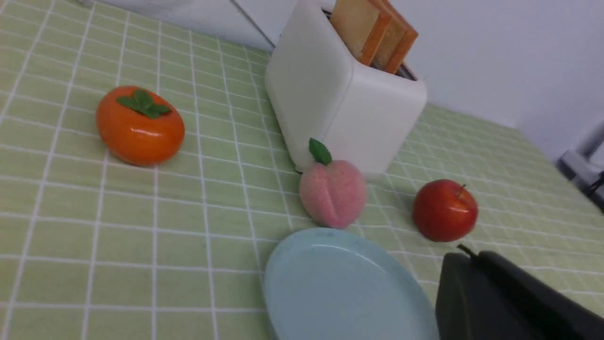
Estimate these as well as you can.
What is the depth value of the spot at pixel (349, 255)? Around 45.1 centimeters.
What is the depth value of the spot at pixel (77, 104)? Around 46.8 centimeters.
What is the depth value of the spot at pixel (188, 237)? Around 39.8 centimeters.
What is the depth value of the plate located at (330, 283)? Around 41.5 centimeters.
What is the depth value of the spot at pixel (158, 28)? Around 67.8 centimeters.
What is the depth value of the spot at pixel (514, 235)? Around 65.3 centimeters.
